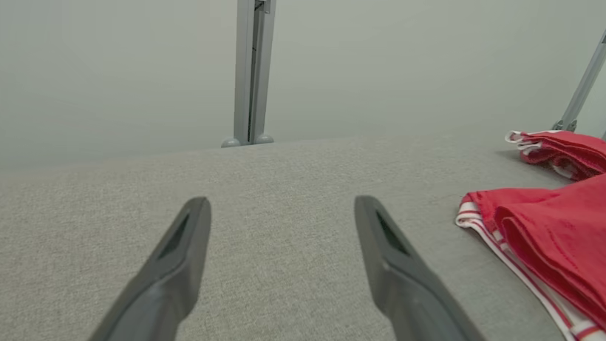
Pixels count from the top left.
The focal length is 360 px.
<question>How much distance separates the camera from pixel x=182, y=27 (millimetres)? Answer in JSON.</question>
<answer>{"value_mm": 581}</answer>
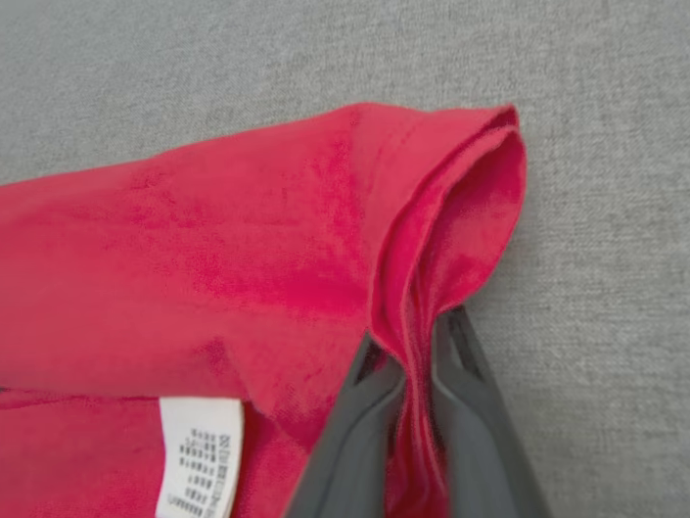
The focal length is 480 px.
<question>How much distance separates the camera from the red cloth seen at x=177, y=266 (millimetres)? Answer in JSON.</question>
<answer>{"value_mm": 146}</answer>
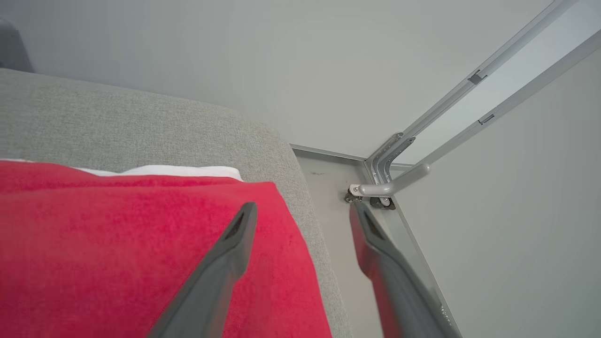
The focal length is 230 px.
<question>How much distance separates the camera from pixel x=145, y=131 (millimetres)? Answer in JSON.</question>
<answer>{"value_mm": 213}</answer>
